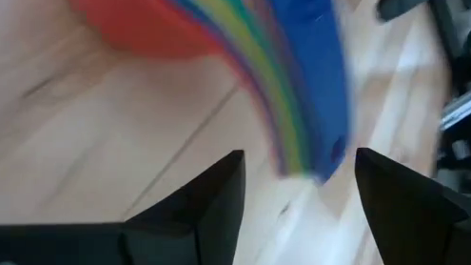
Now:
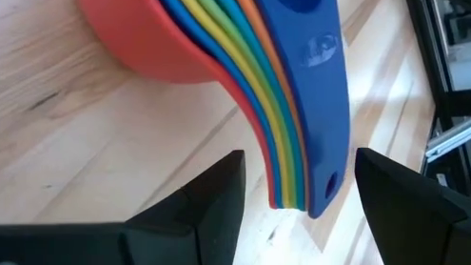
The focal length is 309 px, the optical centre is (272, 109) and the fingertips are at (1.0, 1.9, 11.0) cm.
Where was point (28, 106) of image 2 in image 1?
[22, 92]
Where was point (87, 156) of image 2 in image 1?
[85, 143]
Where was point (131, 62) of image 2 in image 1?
[122, 43]
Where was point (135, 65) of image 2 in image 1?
[126, 45]
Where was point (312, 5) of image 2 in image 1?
out of view
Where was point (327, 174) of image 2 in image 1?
[332, 139]
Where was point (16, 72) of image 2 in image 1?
[8, 59]
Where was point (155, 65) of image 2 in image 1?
[145, 43]
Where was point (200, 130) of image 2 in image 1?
[199, 110]
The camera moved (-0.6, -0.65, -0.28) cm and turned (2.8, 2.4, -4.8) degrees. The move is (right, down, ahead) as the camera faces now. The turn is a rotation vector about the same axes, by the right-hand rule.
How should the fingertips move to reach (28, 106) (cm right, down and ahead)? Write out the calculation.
In image 1: (22, 92)
Lens distortion: small
With the camera's turn undone = (22, 92) rotated by (-2.8, -2.4, 4.8) degrees = (2, 85)
Parallax in x = 2 − 28 = -26 px
Pixels from centre = 2 − 272 = -270 px
Depth = (focal length × move right − pixels from centre × move ahead) ÷ parallax = (309 × (-0.6) − (-270) × (-0.28)) ÷ (-26) = (-185.4 − 75.6) ÷ (-26) = -261 ÷ (-26) = 10.0 cm
Right of the camera = (x − centre x) × depth ÷ focal length = (28 − 272) × 10.0 ÷ 309 = -7.9 cm
Down from the camera = (y − centre y) × depth ÷ focal length = (106 − 109) × 10.0 ÷ 309 = -0.1 cm
From the fingertips = (right, down, depth) − fingertips = (-7.9, -0.1, 10.0) − (1.0, 1.9, 11.0) = (-8.9, -2.0, -1.0) cm
Would the fingertips close on that exact spot? no
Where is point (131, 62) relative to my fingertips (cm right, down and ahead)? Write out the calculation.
In image 1: (122, 43)
Lens distortion: small
With the camera's turn undone = (122, 43) rotated by (-2.8, -2.4, 4.8) degrees = (113, 44)
Parallax in x = 113 − 131 = -18 px
Pixels from centre = 113 − 272 = -159 px
Depth = (focal length × move right − pixels from centre × move ahead) ÷ parallax = (309 × (-0.6) − (-159) × (-0.28)) ÷ (-18) = (-185.4 − 44.52) ÷ (-18) = -229.92 ÷ (-18) = 12.8 cm
Right of the camera = (x − centre x) × depth ÷ focal length = (131 − 272) × 12.8 ÷ 309 = -5.8 cm
Down from the camera = (y − centre y) × depth ÷ focal length = (62 − 109) × 12.8 ÷ 309 = -1.9 cm
From the fingertips = (right, down, depth) − fingertips = (-5.8, -1.9, 12.8) − (1.0, 1.9, 11.0) = (-6.8, -3.8, 1.8) cm
Would the fingertips close on that exact spot? no
